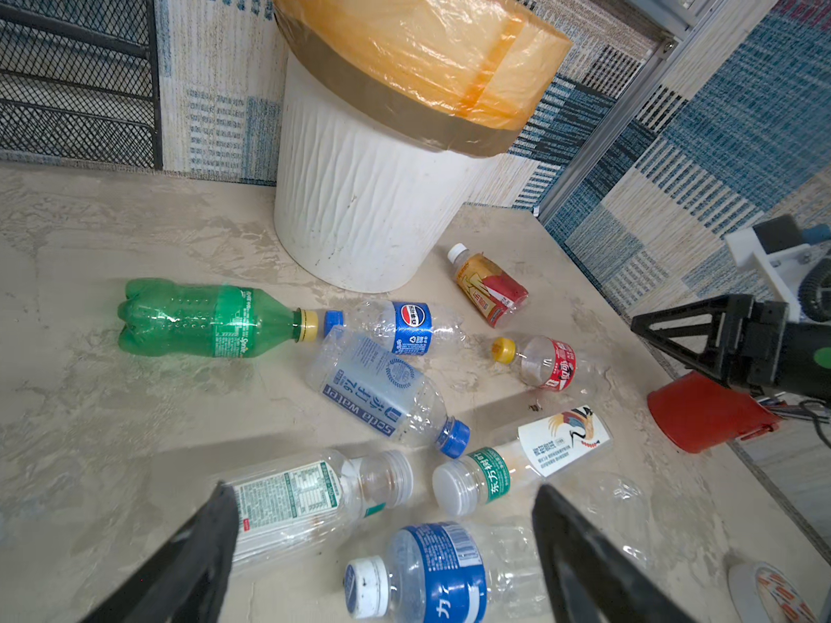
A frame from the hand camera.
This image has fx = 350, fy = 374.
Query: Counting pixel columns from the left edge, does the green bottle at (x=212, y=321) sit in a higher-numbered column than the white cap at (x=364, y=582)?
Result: no
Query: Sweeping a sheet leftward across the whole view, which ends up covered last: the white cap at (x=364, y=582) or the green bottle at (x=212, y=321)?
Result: the green bottle
